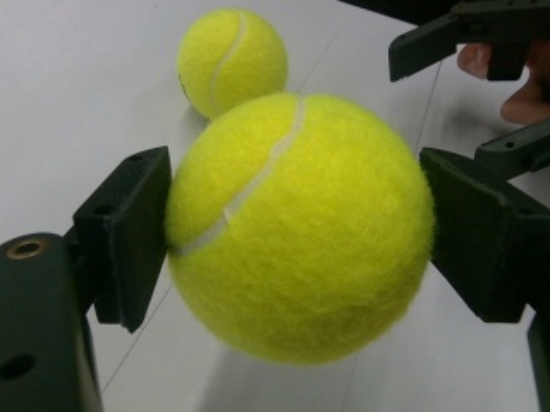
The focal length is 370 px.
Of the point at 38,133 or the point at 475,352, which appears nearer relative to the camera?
the point at 475,352

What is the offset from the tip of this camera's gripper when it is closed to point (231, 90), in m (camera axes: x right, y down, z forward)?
(-0.027, -0.058, 0.094)

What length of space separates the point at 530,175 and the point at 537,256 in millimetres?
221

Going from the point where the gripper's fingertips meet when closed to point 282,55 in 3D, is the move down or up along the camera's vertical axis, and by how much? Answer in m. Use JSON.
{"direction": "up", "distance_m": 0.082}

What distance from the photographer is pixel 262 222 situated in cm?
7.7

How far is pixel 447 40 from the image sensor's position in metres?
0.209

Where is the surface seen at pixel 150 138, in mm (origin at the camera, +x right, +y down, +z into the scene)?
(-78, -42, 230)

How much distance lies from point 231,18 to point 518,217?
0.589ft

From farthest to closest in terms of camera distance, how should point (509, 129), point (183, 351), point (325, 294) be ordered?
1. point (509, 129)
2. point (183, 351)
3. point (325, 294)

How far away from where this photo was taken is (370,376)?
0.165m

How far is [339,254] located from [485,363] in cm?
14.8

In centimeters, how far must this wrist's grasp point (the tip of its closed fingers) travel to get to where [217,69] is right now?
11.7

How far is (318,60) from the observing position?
0.305m

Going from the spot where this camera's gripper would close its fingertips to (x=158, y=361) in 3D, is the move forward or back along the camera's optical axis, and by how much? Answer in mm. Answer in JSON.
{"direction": "forward", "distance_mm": 49}

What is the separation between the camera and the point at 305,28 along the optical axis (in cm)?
33.2

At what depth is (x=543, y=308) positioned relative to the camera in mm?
75

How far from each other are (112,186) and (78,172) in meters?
0.142

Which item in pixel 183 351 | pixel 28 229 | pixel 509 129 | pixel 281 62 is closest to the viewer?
pixel 183 351

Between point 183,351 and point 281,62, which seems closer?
point 183,351

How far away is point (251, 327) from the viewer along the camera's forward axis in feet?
0.276

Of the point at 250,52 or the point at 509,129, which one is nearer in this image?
the point at 250,52

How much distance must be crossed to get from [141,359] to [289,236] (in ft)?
0.379

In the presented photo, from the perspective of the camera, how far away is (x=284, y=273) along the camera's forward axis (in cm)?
7.7

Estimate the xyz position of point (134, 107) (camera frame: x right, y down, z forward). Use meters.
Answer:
(-0.092, -0.065, 0.244)

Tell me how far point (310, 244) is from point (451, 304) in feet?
0.492

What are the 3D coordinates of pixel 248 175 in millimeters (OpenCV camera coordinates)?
(-6, -6, 80)

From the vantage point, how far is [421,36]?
0.204 metres
